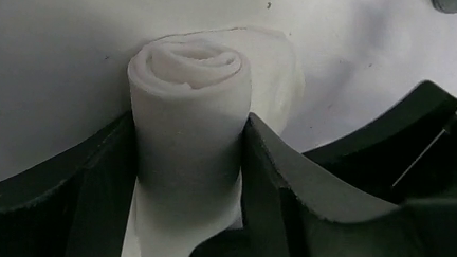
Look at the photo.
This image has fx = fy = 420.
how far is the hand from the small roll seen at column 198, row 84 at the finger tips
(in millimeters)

29 millimeters

